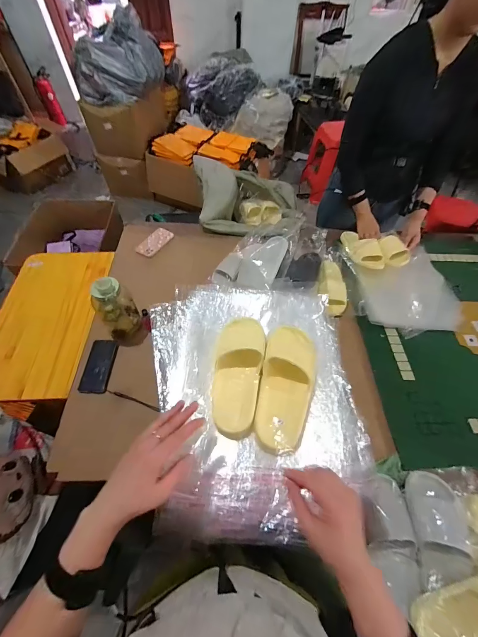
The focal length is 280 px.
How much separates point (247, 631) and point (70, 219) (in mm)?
1984

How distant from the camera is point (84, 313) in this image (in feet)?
3.17

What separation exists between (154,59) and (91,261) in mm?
1816

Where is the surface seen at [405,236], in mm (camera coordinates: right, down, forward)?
(683, -336, 1143)

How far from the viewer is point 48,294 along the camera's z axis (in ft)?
3.26

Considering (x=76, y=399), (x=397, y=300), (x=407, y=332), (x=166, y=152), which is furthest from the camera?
(x=166, y=152)

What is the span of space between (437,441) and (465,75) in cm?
113.7

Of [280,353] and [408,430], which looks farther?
[408,430]

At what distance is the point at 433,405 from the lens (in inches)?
31.80

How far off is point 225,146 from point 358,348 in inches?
81.88

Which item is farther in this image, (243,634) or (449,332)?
(449,332)

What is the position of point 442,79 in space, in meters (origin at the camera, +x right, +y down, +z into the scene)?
(0.644, -0.754, 0.879)

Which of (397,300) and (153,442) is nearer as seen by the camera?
(153,442)

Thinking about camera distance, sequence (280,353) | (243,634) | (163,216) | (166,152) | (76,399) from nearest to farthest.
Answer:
(243,634) < (280,353) < (76,399) < (163,216) < (166,152)

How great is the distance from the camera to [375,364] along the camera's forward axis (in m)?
0.92

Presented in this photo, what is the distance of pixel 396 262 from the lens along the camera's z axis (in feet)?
3.51

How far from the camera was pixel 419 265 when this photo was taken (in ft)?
3.50

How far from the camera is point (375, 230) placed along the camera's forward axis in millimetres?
1113

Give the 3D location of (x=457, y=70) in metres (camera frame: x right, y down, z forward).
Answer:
(0.681, -0.774, 0.867)

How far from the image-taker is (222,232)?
1.24m

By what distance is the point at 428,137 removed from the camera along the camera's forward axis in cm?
100.9

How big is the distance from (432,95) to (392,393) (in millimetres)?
969

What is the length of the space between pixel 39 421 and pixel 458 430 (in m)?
1.45
